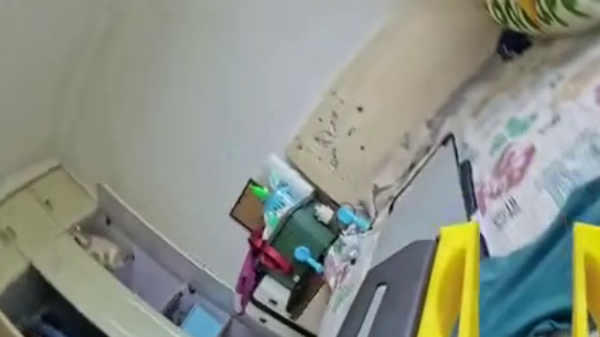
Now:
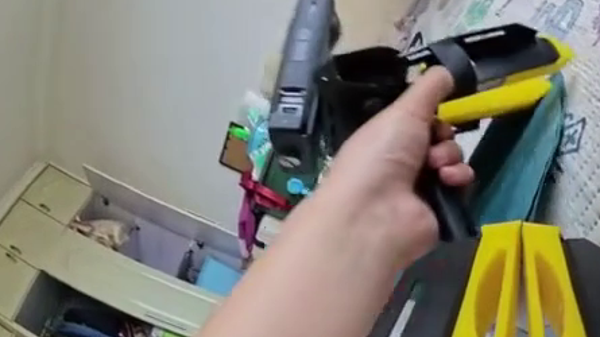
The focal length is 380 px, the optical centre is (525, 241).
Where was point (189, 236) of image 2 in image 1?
[183, 279]
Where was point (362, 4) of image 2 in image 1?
[397, 96]
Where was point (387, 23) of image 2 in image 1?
[418, 119]
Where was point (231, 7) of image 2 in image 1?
[274, 71]
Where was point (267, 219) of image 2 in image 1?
[268, 279]
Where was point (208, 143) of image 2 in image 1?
[222, 194]
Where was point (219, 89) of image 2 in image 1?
[241, 148]
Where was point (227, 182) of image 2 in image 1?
[233, 236]
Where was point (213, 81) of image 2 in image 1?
[243, 136]
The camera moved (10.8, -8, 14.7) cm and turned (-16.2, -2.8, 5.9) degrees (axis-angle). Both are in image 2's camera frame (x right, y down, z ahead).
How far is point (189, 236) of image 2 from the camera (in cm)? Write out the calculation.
Match in image 1: (183, 279)
Lens distortion: too large to triangulate
Depth by eye ≈ 299.0 cm
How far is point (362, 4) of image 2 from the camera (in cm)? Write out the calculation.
Match in image 1: (397, 96)
Lens distortion: too large to triangulate
Depth by eye ≈ 214.1 cm
